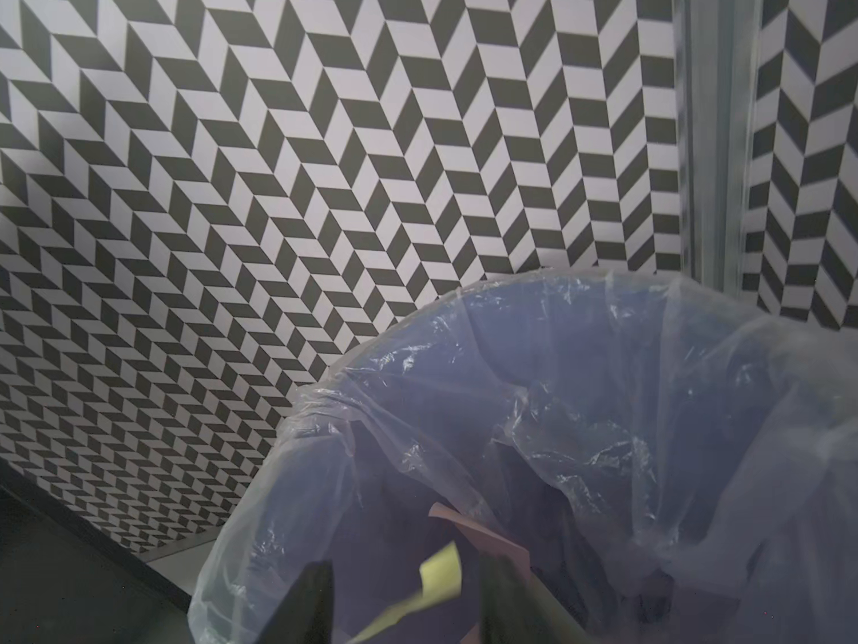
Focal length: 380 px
In this image, the bin at [574, 361] sits on the gripper's right.
In the gripper's forward direction, the gap from the tips to the bin at [574, 361] measures 0.136 m.
